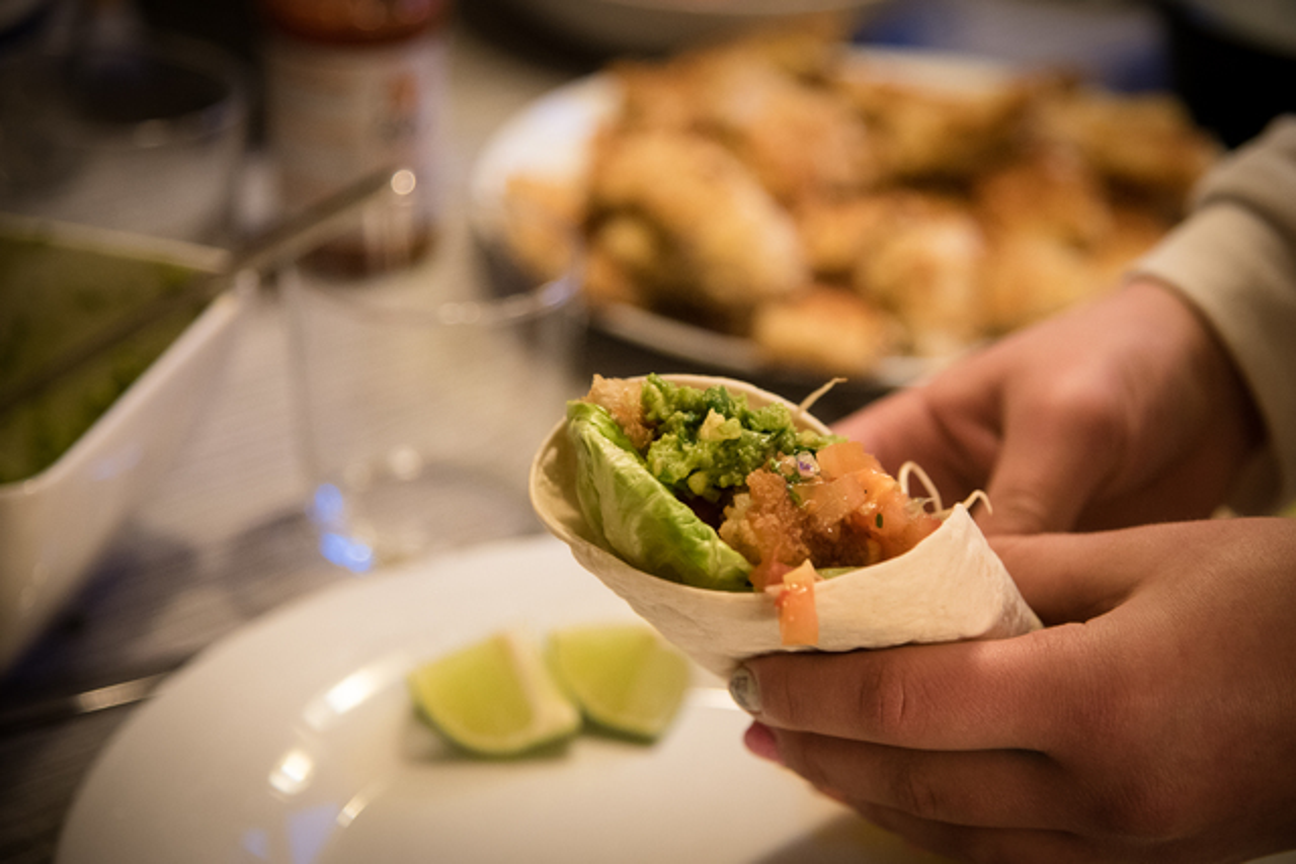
the lime slice at pixel [495, 697] grasp width - 3.4 cm.
the lime slice at pixel [495, 697] distance from the blurred platter of fried food at pixel [843, 197] - 32.2 cm.
the blurred platter of fried food size along longest axis - 29.8 cm.
